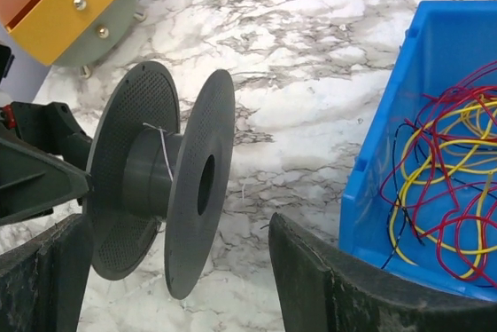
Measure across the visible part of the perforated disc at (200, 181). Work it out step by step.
Actual size ≈ 18.5 cm
Edge pixels: (177, 297), (223, 71)
Size in the image = √((223 - 177)² + (297 - 71)²) = 231 px
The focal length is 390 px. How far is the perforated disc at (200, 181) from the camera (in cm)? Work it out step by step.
Depth = focal length · actual size / size in the image = 390 · 18.5 / 231 = 31.2 cm
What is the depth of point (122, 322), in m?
0.48
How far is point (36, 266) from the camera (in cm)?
9.7
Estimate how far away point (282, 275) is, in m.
0.13
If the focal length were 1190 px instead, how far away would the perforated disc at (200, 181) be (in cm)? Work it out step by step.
Depth = focal length · actual size / size in the image = 1190 · 18.5 / 231 = 95.3 cm
